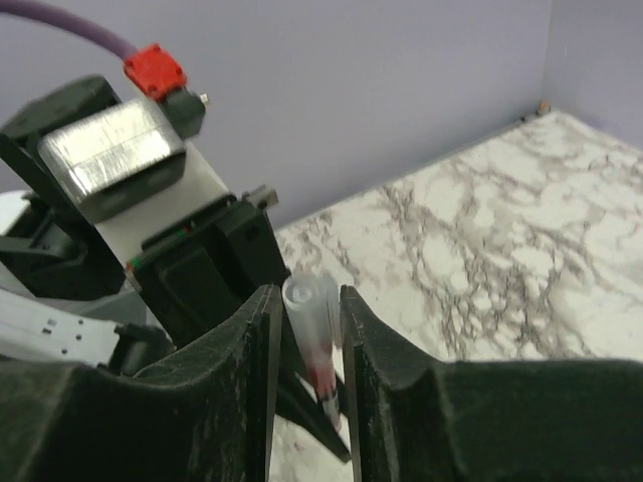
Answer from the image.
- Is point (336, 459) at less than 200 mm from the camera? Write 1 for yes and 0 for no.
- 0
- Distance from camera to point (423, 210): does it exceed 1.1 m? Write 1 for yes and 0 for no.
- 0
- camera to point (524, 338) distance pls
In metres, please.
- 0.466 m
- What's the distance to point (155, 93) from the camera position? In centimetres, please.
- 15.0 cm
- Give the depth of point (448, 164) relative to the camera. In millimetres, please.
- 712 mm
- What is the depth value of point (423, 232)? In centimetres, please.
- 61.9 cm
